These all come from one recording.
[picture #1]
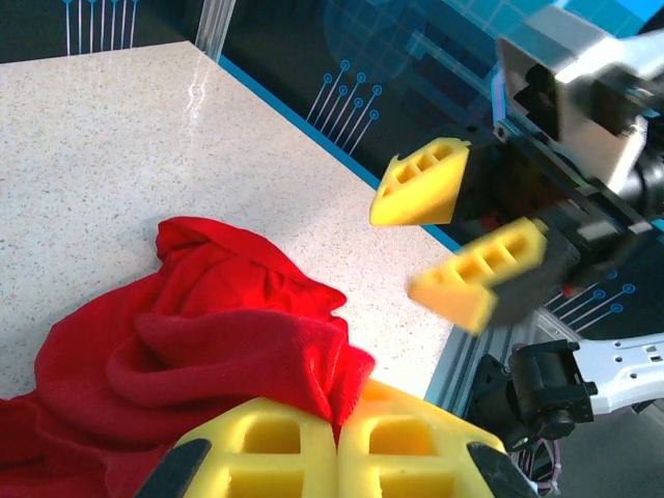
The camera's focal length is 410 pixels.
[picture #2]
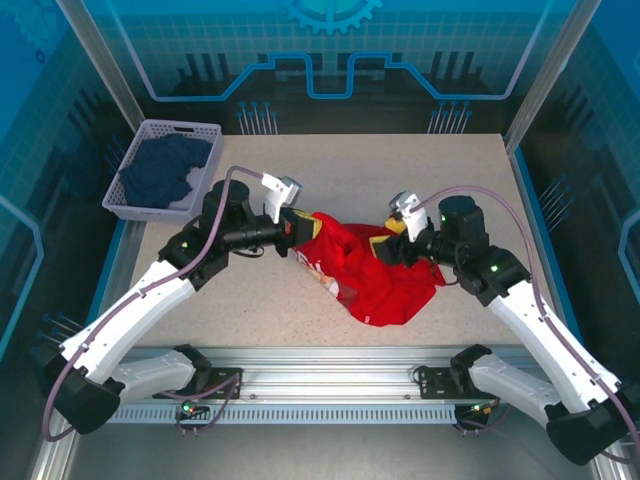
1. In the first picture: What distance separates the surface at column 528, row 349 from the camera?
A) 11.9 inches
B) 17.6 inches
B) 17.6 inches
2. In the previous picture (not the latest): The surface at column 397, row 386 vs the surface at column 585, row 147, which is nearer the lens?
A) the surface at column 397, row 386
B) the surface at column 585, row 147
B) the surface at column 585, row 147
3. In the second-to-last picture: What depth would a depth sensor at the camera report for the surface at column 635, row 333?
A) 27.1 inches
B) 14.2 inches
A) 27.1 inches
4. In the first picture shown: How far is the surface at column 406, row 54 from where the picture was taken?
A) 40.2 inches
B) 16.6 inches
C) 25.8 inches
C) 25.8 inches
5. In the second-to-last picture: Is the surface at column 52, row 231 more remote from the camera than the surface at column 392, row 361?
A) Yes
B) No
B) No
